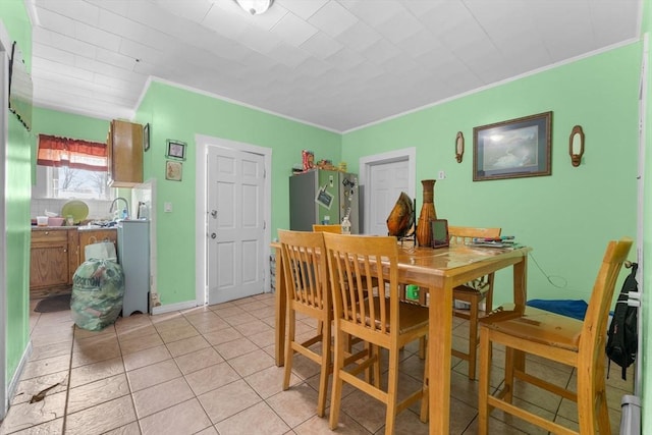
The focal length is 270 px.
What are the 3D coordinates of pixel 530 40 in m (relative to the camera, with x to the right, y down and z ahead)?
(1.71, -1.49, 2.28)

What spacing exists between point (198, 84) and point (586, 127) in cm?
394

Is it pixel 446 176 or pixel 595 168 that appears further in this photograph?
pixel 446 176

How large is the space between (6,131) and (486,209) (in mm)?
3924

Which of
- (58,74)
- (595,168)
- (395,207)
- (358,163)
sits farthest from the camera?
(358,163)

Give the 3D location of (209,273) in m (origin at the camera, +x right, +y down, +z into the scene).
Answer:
(-1.43, 0.69, 3.34)

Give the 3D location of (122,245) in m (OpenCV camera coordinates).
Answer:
(-2.18, 0.29, 2.91)

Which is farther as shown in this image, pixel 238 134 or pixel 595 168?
pixel 238 134

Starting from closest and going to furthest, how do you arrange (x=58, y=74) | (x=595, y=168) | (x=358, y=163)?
(x=595, y=168) < (x=58, y=74) < (x=358, y=163)

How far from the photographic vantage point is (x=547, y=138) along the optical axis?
2.67 m

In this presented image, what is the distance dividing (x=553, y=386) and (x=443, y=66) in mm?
2705

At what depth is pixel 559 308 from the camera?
8.08ft

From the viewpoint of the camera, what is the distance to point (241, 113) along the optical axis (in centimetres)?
364

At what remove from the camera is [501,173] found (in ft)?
9.78

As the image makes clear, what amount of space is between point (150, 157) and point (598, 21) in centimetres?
424

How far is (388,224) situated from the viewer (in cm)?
183

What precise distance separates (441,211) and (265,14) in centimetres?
284

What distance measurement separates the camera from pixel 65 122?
4.16m

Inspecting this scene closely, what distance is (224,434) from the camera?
53.4 inches

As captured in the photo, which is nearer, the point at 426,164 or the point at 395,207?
the point at 395,207

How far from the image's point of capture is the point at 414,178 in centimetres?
375

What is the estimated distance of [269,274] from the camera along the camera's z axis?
391 centimetres

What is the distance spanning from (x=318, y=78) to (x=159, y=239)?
2504mm
